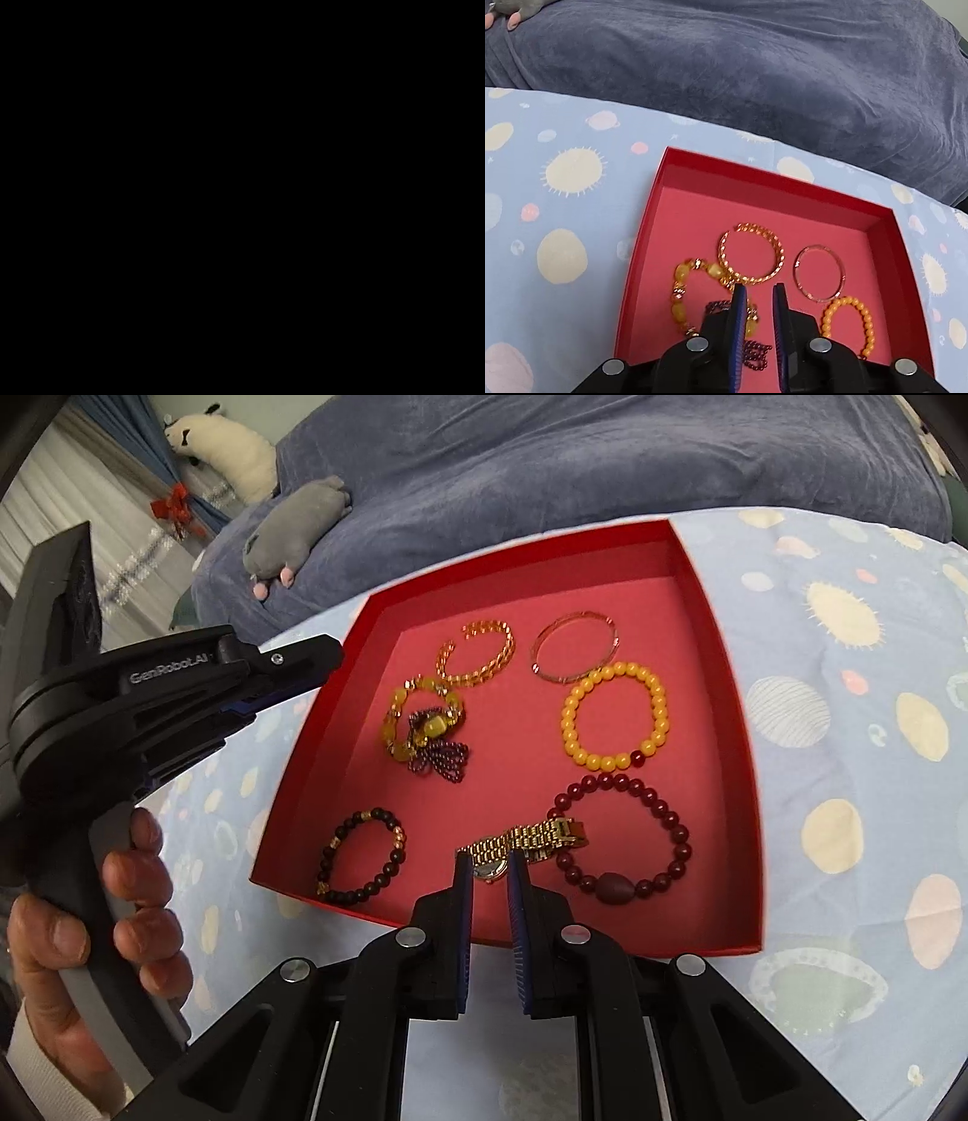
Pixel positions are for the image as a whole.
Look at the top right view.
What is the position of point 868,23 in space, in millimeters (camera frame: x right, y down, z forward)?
(545, -729, 867)

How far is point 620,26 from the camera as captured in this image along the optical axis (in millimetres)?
616

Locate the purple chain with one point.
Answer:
(757, 352)

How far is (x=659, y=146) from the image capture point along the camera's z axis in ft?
0.966

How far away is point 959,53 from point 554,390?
69.43 inches

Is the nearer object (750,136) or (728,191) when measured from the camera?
(728,191)

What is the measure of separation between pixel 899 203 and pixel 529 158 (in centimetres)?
48.5

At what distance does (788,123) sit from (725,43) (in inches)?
11.18

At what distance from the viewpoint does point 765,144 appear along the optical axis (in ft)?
1.148

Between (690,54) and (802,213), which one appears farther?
(690,54)

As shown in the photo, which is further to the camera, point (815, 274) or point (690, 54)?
point (690, 54)

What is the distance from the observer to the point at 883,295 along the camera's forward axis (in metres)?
0.238

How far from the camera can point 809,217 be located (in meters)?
0.277

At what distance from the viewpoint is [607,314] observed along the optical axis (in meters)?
0.173

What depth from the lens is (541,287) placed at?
0.168 metres

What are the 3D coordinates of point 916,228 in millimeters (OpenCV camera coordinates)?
(275, 42, 333)

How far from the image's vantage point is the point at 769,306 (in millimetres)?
210

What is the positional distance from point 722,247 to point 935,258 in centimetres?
31.3
